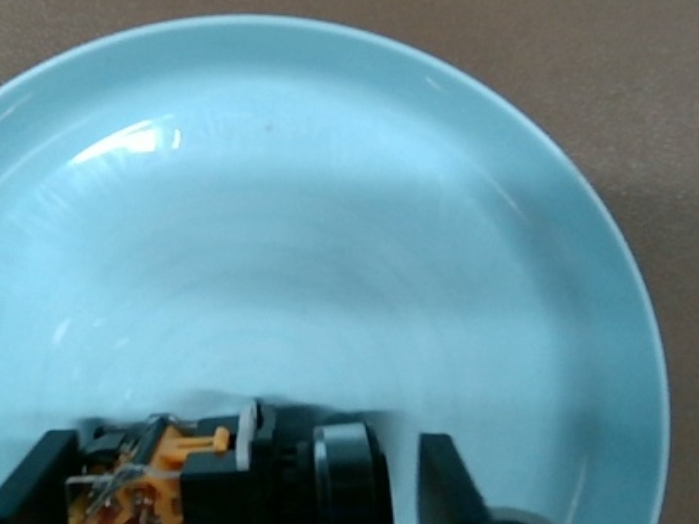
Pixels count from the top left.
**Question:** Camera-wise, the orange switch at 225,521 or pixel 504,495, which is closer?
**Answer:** orange switch at 225,521

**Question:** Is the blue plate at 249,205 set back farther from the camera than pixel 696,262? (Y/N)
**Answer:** N

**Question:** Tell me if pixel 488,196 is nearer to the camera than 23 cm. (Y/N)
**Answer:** Y

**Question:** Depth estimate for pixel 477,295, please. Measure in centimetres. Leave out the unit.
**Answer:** 15.8

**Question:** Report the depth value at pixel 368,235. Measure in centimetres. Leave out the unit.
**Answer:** 15.3

